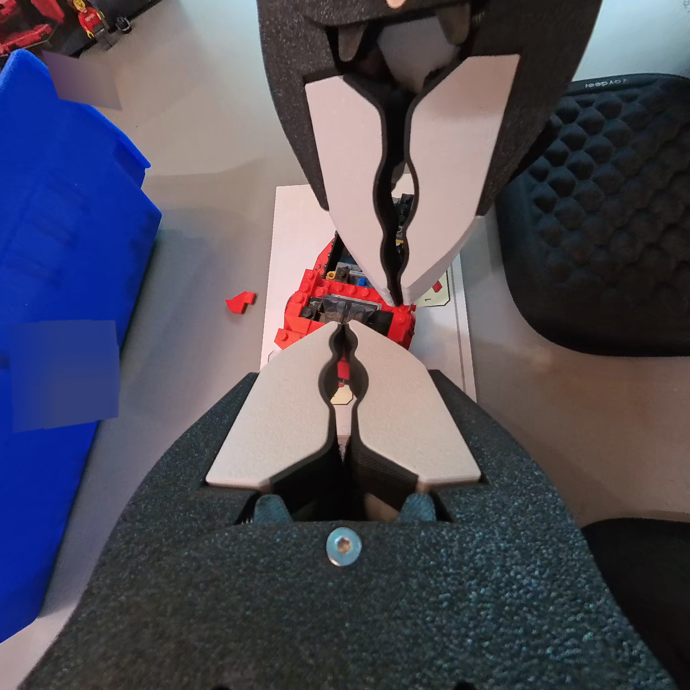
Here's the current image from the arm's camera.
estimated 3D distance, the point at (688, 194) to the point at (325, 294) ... 19.9cm
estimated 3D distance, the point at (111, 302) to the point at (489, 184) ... 22.1cm
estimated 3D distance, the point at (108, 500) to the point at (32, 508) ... 3.2cm
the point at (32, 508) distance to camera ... 15.1cm
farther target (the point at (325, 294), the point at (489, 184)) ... the point at (325, 294)
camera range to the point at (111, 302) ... 18.8cm
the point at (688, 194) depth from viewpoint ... 15.3cm
